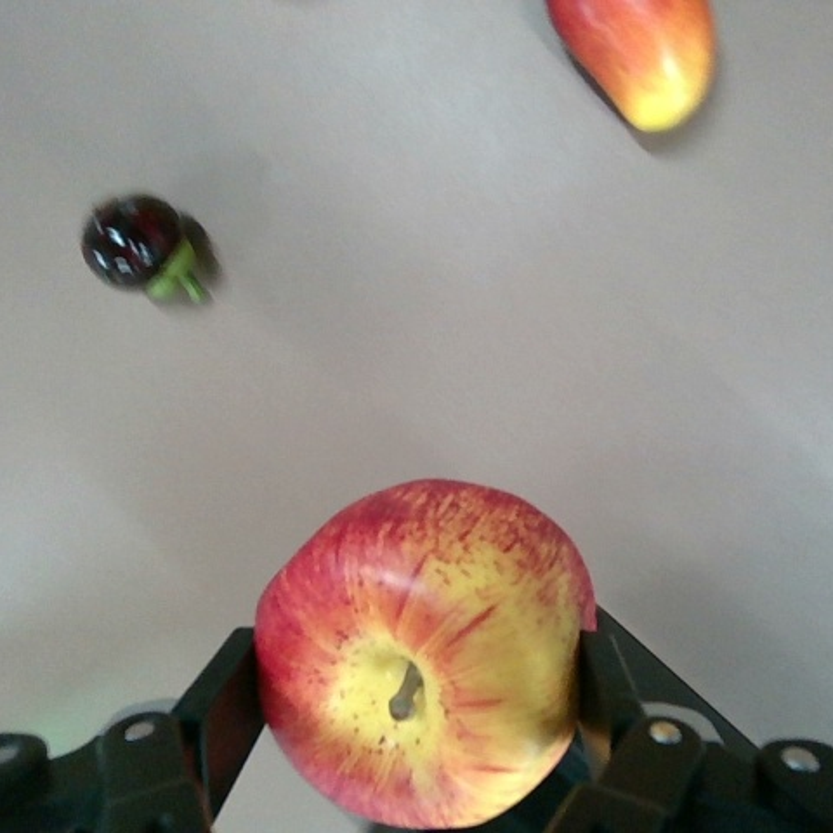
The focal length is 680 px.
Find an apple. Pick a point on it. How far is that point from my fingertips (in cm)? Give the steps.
Where the fingertips would meet: at (421, 678), depth ≈ 16.4 cm
Apple: at (417, 632), depth ≈ 12.4 cm
Ahead = object depth - fingertip depth = 12.4 - 16.4 = -4.0 cm
Right of the fingertips ≈ 0.2 cm
Down from the fingertips ≈ -2.4 cm
Distance = √(ahead² + right² + down²) = √((-4.0)² + 0.2² + (-2.4)²) = 4.7 cm
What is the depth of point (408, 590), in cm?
12.5
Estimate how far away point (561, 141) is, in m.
0.382
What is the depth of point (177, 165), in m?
0.434
